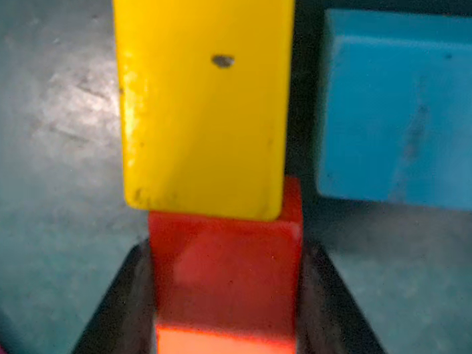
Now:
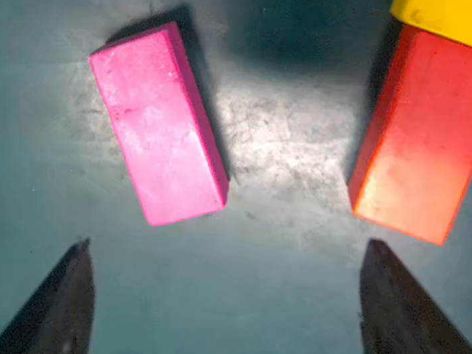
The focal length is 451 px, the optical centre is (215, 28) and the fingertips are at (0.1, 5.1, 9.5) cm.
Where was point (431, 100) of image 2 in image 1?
[204, 298]
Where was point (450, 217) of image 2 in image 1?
out of view
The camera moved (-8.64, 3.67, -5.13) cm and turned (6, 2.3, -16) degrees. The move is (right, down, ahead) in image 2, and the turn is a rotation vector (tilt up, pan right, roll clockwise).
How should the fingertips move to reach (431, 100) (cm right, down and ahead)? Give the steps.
In image 1: (204, 298)
Lens distortion: small
With the camera's turn undone = (204, 298) rotated by (-6, -2.3, 16) degrees = (98, 350)
Parallax in x = 98 - 431 = -333 px
Pixels from centre = 98 - 215 = -117 px
Depth = (focal length × move right - pixels from centre × move ahead) / parallax = (451 × (-8.64) - (-117) × (-5.13)) / (-333) = (-3896.64 - 600.21) / (-333) = -4496.85 / (-333) = 13.5 cm
Right of the camera ≈ 6.5 cm
Down from the camera ≈ 2.0 cm
Offset = (right, down, depth) - fingertips = (6.5, 2.0, 13.5) - (0.1, 5.1, 9.5) = (6.4, -3.1, 4.0) cm
Between the fingers? no
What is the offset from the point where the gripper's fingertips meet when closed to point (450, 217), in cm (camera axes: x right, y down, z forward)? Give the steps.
In image 1: out of view, so can't triangulate
Depth by eye ≈ 14.2 cm
Right of the camera ≈ 7.4 cm
Down from the camera ≈ 5.6 cm
Offset = (right, down, depth) - fingertips = (7.4, 5.6, 14.2) - (0.1, 5.1, 9.5) = (7.3, 0.5, 4.7) cm
Between the fingers? no
